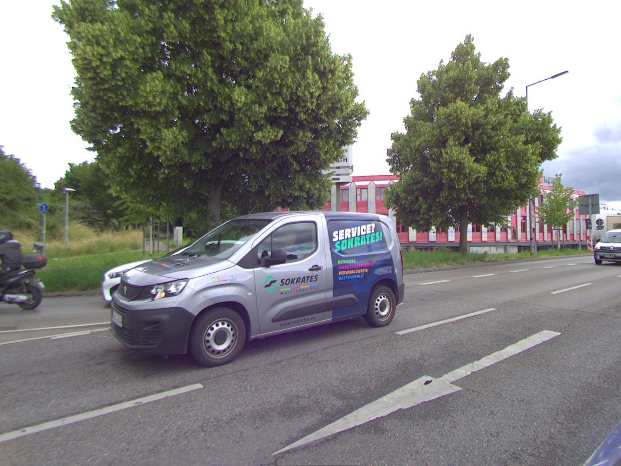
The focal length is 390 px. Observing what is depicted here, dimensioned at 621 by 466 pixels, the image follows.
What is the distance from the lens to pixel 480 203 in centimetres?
2173

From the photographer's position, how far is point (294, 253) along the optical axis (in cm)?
547

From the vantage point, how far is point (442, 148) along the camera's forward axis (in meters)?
19.3

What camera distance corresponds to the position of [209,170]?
13.1 m

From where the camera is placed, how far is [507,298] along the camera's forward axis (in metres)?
8.31

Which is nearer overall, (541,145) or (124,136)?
(124,136)

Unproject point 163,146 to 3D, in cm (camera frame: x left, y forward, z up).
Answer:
(393, 1049, 223)

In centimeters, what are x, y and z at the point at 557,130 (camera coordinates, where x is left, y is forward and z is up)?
(-1329, 2013, 529)

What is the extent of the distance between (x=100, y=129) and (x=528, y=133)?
1997cm

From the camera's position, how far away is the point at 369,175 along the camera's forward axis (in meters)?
41.8

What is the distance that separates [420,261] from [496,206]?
7.74m

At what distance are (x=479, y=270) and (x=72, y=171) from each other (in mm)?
46875

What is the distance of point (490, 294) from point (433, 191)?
38.6ft

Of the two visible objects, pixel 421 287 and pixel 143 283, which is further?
pixel 421 287

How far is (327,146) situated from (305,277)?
341 inches

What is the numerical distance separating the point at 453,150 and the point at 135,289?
1647 centimetres

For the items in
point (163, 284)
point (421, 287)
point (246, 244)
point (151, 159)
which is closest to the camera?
point (163, 284)

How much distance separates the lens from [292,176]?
13192 mm

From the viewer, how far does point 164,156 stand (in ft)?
35.7

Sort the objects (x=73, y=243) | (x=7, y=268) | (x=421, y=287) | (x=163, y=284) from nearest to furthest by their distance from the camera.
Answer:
(x=163, y=284) → (x=7, y=268) → (x=421, y=287) → (x=73, y=243)

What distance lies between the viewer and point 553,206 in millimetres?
29535

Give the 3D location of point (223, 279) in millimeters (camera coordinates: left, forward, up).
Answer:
(982, 4421, -506)

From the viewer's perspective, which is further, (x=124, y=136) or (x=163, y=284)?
(x=124, y=136)
